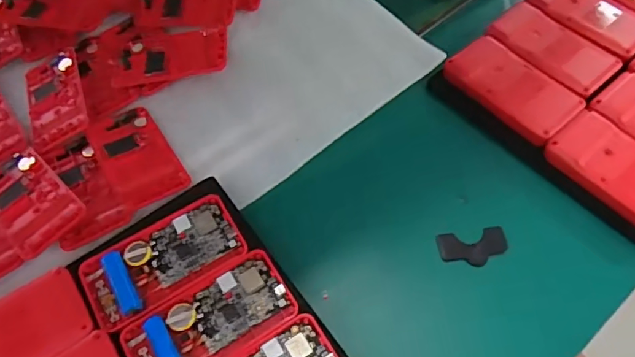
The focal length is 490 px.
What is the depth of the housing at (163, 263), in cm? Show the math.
Opposite edges: (89, 302), (233, 220)
Physical size ≈ 13.1 cm
Size in the image = √((233 − 89)² + (302 − 220)²) = 166 px
Distance = focal length × physical size / size in the image = 490 × 13.1 / 166 = 38.7 cm
